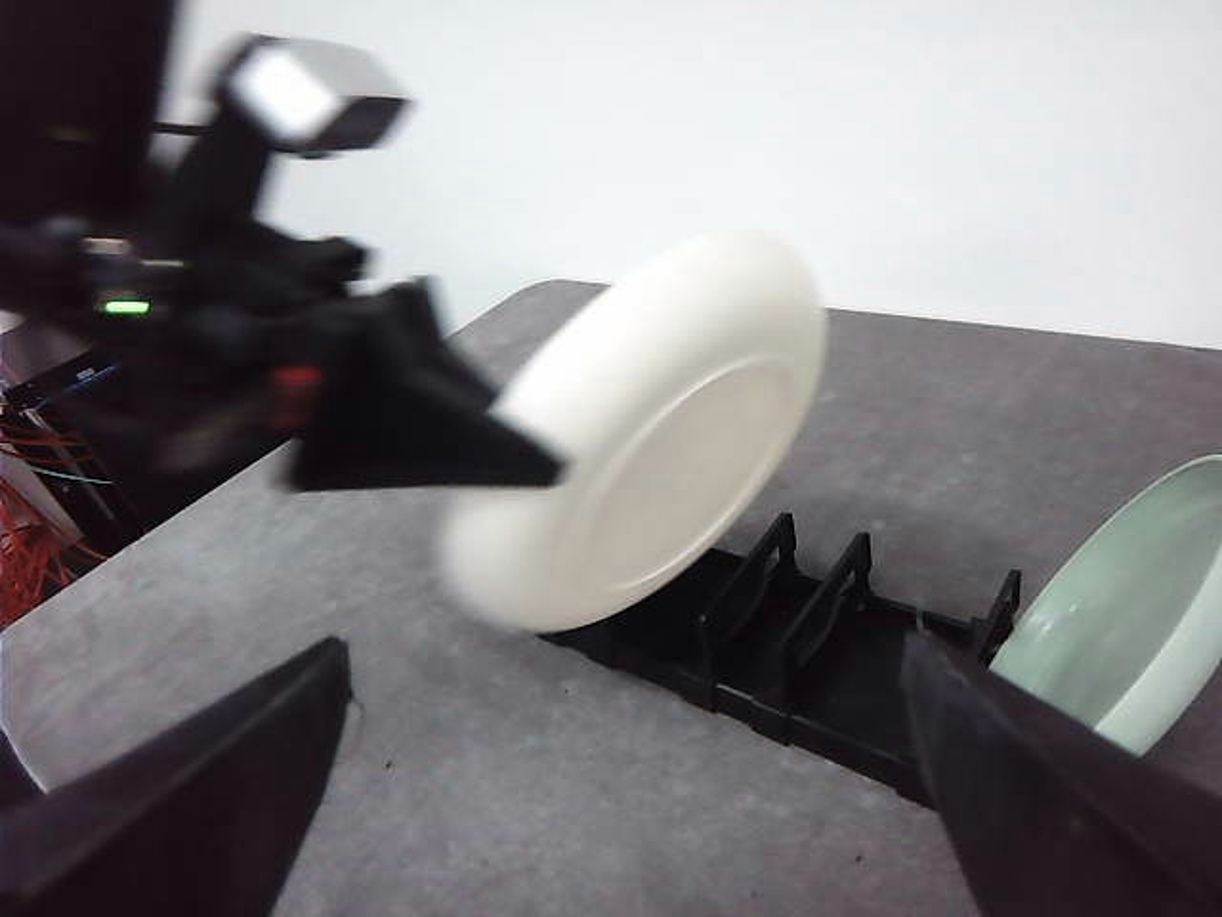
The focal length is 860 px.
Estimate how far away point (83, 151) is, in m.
0.250
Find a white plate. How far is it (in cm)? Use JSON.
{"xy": [673, 390], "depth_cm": 33.3}
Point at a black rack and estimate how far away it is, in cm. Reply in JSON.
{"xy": [812, 644], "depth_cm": 51.3}
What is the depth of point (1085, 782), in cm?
8.4
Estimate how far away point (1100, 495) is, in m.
0.599
